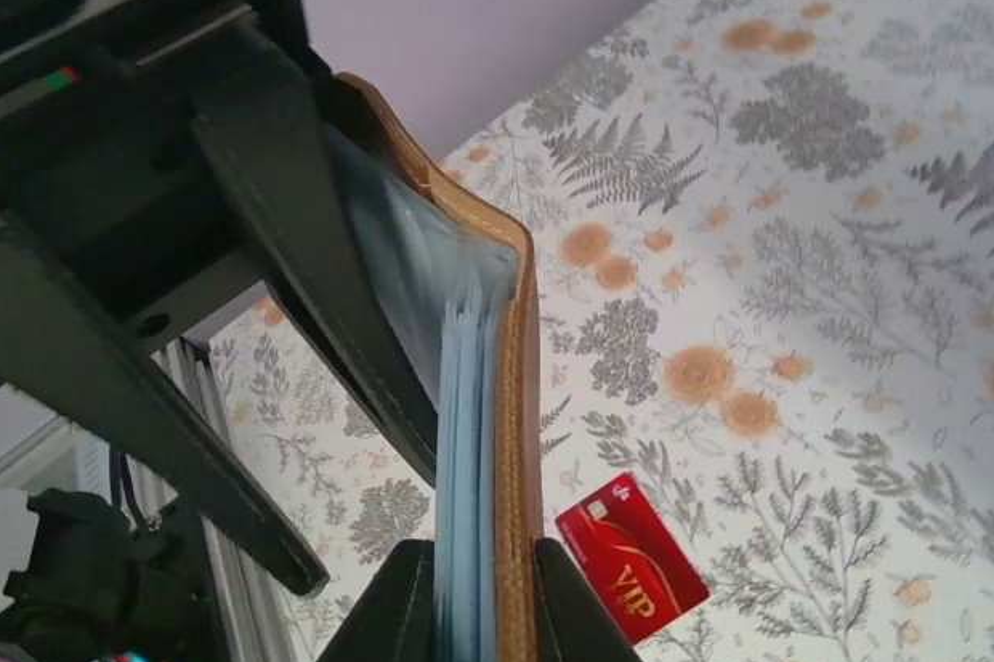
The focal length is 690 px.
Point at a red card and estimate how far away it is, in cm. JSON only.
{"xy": [642, 576], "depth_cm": 38.0}
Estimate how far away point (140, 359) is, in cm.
10.9
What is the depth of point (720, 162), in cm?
51.5
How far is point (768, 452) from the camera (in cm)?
38.6
